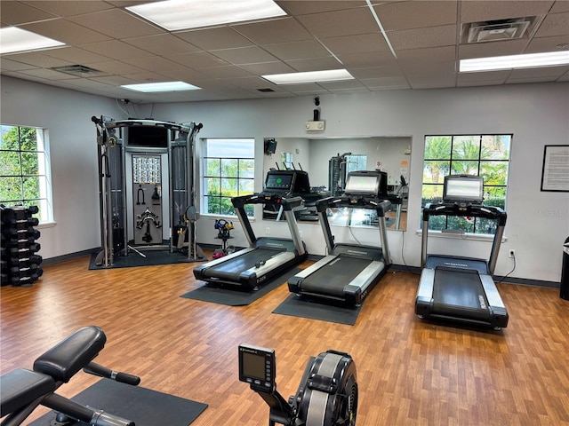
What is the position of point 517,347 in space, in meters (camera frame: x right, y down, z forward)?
(2.23, 1.28, 3.69)

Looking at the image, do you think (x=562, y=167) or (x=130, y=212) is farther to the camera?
(x=130, y=212)

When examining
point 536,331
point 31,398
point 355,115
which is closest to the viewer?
point 31,398

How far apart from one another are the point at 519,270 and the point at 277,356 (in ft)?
14.0

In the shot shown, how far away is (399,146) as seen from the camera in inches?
255

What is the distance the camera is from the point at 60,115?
256 inches

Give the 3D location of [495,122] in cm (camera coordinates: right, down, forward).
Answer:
(310, -133, 568)

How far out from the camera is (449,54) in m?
4.14

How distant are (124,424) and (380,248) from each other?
466cm

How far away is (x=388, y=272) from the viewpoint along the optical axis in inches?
247

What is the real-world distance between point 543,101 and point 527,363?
3.85 meters

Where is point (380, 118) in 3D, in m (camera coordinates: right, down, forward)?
(1.57, -1.56, 6.35)

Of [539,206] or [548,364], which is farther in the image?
[539,206]

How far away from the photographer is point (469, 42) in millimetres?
3729

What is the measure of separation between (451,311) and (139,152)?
582 cm

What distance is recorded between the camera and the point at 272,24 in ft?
11.0

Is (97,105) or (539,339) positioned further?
(97,105)

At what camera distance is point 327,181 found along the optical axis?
7438 millimetres

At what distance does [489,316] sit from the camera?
393 cm

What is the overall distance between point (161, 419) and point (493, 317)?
3.24 m

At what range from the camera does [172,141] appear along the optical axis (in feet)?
23.4

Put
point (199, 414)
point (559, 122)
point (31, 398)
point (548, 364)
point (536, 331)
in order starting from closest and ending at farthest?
point (31, 398)
point (199, 414)
point (548, 364)
point (536, 331)
point (559, 122)

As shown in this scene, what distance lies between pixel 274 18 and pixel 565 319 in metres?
4.50
